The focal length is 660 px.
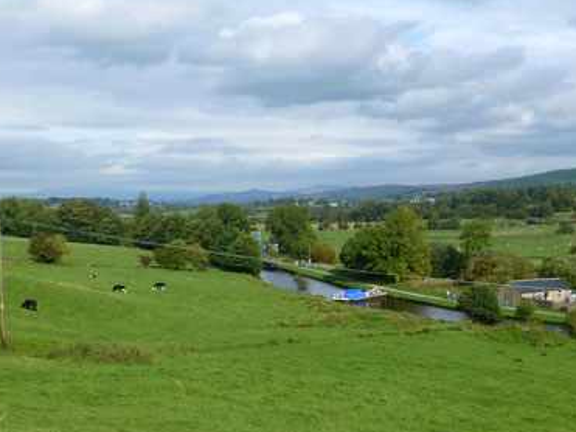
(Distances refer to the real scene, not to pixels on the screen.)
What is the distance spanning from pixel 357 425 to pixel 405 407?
4292 mm

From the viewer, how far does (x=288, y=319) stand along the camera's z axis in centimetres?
6034

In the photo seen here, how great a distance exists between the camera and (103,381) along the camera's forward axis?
30343 mm

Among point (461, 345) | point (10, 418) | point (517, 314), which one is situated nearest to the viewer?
point (10, 418)

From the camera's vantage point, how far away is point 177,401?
26740 mm

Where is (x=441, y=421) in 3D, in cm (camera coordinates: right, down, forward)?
(596, 804, 2453)

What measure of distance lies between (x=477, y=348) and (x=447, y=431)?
25.1 metres

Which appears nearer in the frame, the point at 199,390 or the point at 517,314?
the point at 199,390

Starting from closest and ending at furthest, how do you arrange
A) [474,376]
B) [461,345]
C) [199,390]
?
[199,390]
[474,376]
[461,345]

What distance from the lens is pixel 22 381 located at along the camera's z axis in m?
28.9

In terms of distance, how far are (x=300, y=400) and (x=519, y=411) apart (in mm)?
9515

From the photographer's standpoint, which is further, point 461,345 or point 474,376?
point 461,345

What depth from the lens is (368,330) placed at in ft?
178

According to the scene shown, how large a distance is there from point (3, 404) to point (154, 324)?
103ft

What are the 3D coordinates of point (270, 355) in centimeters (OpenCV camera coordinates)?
(-97, 862, 4061)

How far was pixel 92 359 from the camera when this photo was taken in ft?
120

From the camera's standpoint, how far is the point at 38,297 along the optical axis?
190 ft

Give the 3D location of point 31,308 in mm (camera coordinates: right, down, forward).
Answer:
(-19190, 7399, 54079)

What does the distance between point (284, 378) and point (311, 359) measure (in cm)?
680

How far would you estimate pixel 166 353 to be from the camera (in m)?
41.4

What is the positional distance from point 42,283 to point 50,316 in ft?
29.4

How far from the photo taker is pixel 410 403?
28.0m

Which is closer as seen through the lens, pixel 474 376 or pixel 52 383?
pixel 52 383
